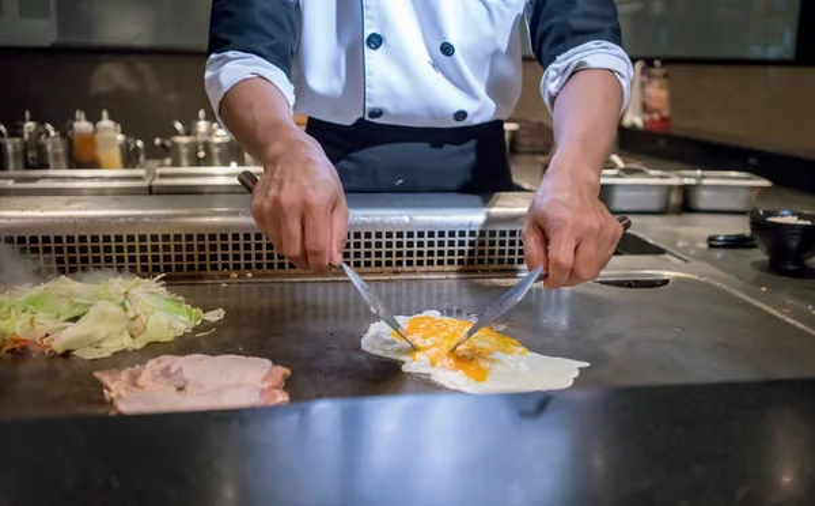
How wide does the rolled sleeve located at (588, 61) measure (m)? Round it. About 0.1 m.
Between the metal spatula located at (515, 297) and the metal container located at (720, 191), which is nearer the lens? I'd say the metal spatula.
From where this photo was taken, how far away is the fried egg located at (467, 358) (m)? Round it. The depth is 1.2 m.
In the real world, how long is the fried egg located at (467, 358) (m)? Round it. That's around 0.2 m.
